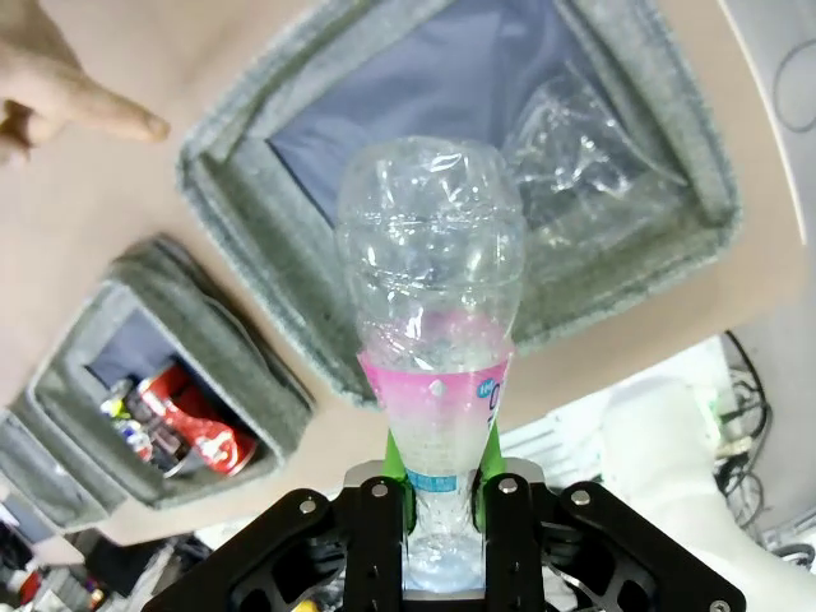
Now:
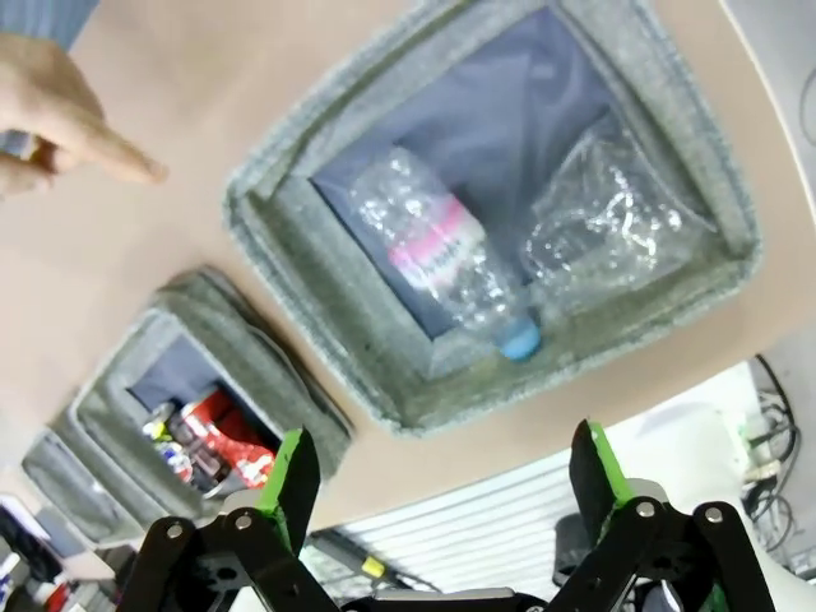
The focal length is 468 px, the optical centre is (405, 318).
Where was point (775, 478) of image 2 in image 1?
[747, 455]
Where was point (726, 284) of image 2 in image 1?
[703, 252]
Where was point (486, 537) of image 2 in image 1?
hidden
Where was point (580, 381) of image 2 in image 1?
[550, 350]
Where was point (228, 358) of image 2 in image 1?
[183, 331]
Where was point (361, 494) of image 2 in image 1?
[324, 469]
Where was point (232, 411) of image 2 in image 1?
[189, 386]
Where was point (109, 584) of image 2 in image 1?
[79, 569]
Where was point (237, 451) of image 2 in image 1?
[196, 428]
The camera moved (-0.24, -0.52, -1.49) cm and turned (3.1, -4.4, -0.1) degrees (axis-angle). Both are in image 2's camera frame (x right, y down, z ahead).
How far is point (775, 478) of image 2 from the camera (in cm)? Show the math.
In image 1: (747, 455)
Lens distortion: too large to triangulate
Depth by eye: about 47.3 cm
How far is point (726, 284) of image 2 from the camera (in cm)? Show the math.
In image 1: (703, 252)
Lens distortion: too large to triangulate
Depth by eye: about 22.4 cm
